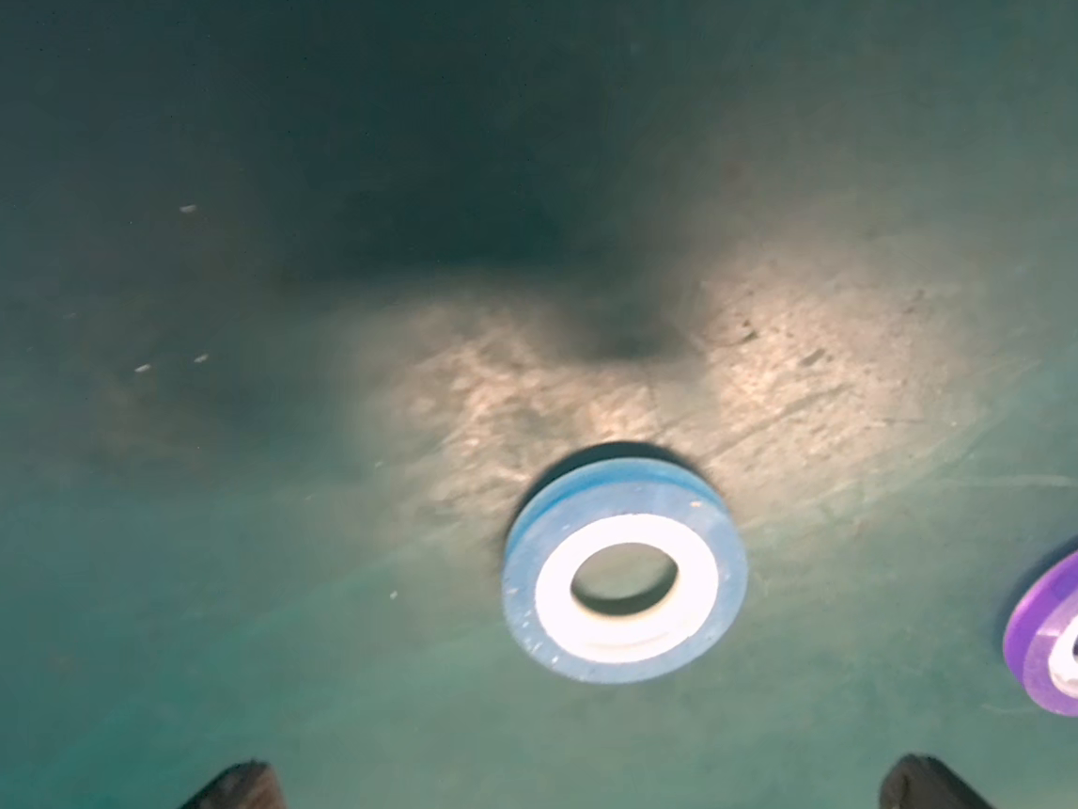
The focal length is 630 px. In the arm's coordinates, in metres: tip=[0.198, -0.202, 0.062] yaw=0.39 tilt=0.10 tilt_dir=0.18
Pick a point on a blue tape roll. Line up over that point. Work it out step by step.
Blue tape roll: pixel (610, 502)
Spot straight below the gripper: (570, 544)
Offset right in the image ≈ 0.009 m
Offset up in the image ≈ 0.009 m
Image right, in the arm's axes = (cos(yaw), sin(yaw)) = (cos(0.39), sin(0.39)) = (0.925, 0.380)
Image up, in the arm's axes = (-sin(yaw), cos(yaw)) = (-0.380, 0.925)
Move = offset right × image right + offset up × image up = 0.009 × (0.925, 0.380) + 0.009 × (-0.380, 0.925) = (0.005, 0.012) m
Goal = tip + move = (0.198, -0.202) + (0.005, 0.012) = (0.203, -0.190) m
Length of the move = √(0.005² + 0.012²) = 0.013 m
Lined up before the move (within 0.02 m)? 0.013 < 0.02, so yes
